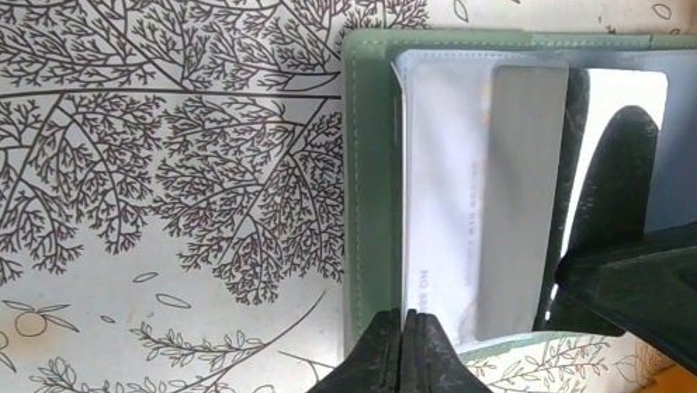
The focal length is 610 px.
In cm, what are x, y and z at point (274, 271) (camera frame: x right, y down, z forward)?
(-2.0, 2.1, 17.1)

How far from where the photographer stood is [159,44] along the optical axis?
0.150 metres

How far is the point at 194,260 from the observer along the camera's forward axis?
163 mm

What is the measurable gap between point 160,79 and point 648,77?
0.471ft

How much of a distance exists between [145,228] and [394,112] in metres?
0.071

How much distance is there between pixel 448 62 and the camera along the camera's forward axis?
0.162m

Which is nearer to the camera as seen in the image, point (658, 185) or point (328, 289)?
point (328, 289)

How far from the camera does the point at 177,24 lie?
0.492 ft

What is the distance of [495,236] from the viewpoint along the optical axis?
7.10 inches

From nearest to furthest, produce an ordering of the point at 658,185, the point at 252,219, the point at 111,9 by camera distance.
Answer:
the point at 111,9 → the point at 252,219 → the point at 658,185

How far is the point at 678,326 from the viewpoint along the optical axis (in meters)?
0.173

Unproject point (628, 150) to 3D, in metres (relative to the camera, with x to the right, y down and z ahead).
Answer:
(0.090, -0.015, 0.186)

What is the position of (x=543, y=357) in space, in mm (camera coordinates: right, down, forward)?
(71, 58, 209)

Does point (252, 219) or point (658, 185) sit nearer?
point (252, 219)

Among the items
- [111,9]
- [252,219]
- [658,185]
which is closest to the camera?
[111,9]

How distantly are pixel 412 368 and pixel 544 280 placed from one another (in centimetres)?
10.6

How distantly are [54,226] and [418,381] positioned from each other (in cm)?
10.2

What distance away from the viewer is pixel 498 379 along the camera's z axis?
0.671 feet

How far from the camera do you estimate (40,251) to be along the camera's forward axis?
151 millimetres

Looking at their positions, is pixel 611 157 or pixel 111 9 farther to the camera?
pixel 611 157

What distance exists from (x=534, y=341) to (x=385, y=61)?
11.1cm

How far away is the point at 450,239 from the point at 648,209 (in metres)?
0.081

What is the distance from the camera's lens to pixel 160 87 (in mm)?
152
